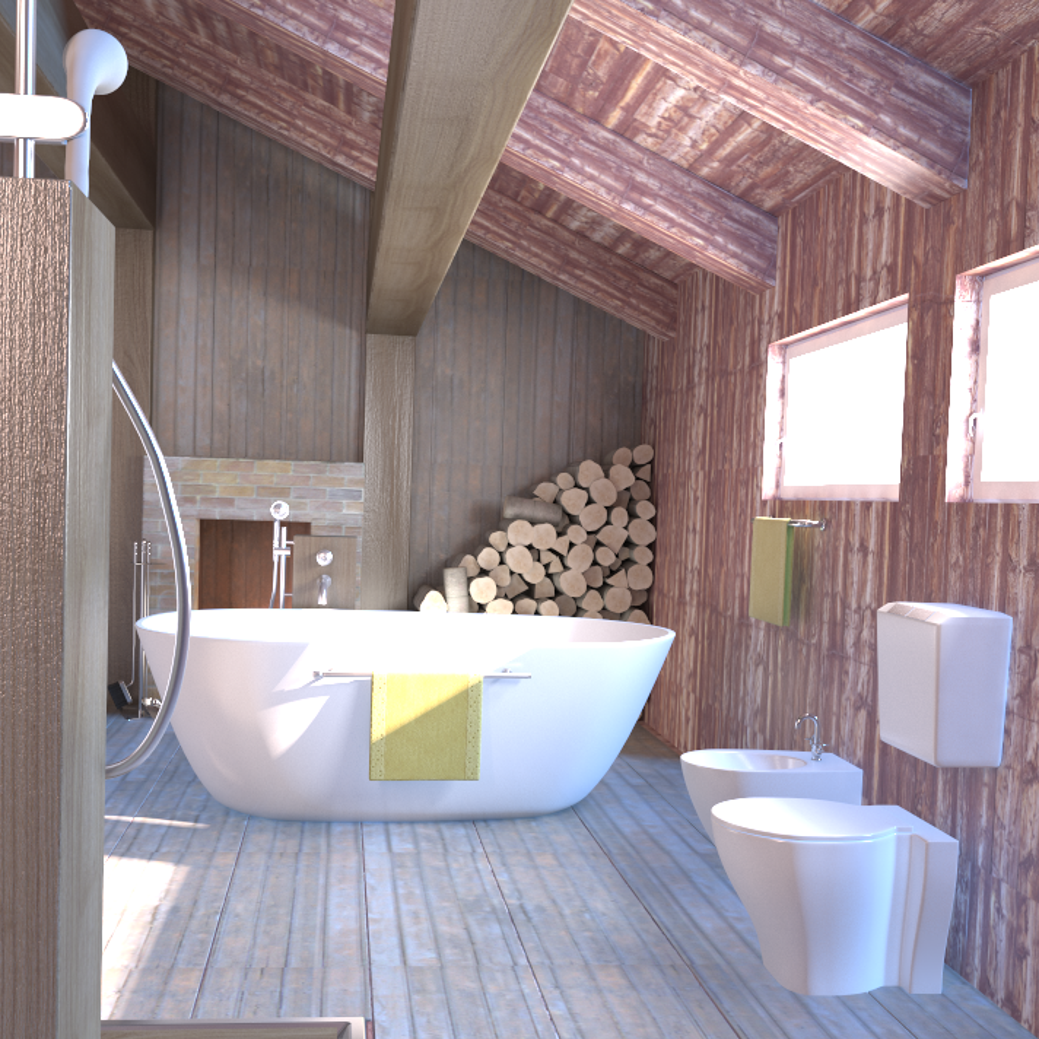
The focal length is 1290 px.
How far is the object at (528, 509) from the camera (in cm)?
665.3
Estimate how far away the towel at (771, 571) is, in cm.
448.7
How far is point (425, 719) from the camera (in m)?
4.251
